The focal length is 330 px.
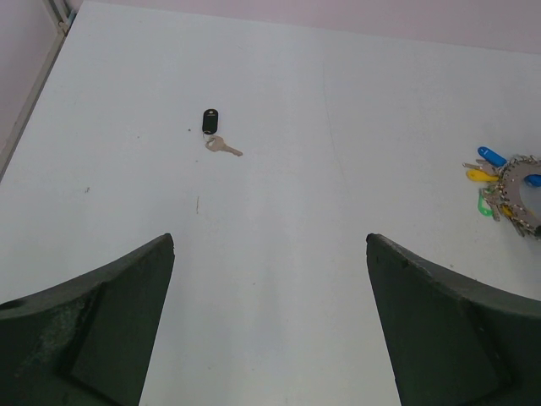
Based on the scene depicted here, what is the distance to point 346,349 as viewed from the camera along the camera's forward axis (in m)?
0.366

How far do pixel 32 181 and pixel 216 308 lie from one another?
0.286 metres

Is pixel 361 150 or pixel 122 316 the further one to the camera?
pixel 361 150

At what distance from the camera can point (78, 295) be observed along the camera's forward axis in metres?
0.082

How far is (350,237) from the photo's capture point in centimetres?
42.9

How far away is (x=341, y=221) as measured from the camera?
1.441 ft

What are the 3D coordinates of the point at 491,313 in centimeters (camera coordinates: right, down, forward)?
(4.5, 2.2, 6.7)

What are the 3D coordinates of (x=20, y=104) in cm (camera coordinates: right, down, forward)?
(-37.8, -15.1, 48.8)

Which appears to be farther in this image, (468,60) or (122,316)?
(468,60)

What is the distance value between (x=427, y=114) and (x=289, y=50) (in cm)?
26.2

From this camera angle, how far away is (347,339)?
37.1 cm

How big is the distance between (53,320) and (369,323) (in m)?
0.368

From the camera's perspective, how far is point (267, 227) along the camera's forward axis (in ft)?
1.389

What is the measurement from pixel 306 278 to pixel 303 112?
10.44 inches

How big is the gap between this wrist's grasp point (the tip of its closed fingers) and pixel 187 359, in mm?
257

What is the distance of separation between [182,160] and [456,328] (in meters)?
0.423

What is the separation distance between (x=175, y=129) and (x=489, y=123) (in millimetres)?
516

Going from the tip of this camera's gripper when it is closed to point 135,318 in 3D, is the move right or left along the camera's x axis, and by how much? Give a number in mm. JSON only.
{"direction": "left", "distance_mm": 44}

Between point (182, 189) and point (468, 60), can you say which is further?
point (468, 60)

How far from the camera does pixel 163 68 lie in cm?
53.0

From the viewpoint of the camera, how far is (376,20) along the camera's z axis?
0.603 meters

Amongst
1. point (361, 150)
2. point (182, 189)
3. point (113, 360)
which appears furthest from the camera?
point (361, 150)

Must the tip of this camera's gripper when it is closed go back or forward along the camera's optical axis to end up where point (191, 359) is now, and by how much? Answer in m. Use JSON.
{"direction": "forward", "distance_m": 0.195}

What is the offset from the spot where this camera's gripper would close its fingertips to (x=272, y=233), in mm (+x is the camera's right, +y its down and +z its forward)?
(1, 17, 271)

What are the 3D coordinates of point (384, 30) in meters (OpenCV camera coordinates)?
(0.210, -0.332, 0.620)

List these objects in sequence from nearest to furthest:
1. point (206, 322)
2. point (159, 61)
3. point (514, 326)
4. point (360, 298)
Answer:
point (514, 326)
point (206, 322)
point (360, 298)
point (159, 61)

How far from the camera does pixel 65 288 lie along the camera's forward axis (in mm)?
89
